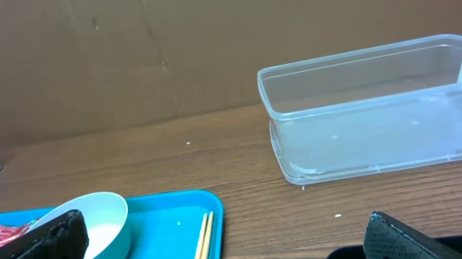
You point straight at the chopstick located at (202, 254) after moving 2 centimeters left and 18 centimeters down.
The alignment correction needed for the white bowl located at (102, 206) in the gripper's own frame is 15 centimeters left and 18 centimeters down.
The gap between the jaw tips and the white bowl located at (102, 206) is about 32 centimeters.
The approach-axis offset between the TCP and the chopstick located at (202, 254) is 14 centimeters.
